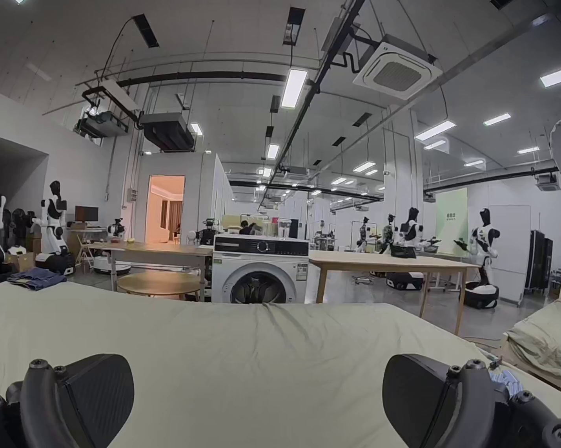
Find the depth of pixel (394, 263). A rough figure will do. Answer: 1.4 m
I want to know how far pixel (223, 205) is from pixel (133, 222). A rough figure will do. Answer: 3.4 m
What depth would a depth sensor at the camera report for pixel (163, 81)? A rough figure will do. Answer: 5.1 m
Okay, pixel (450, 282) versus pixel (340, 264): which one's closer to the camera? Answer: pixel (340, 264)
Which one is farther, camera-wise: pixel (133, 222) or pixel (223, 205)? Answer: pixel (223, 205)
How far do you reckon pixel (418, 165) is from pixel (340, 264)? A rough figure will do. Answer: 6.6 m
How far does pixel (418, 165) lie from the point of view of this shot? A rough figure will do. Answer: 6.1 m
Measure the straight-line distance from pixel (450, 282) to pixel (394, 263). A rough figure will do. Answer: 4.2 m
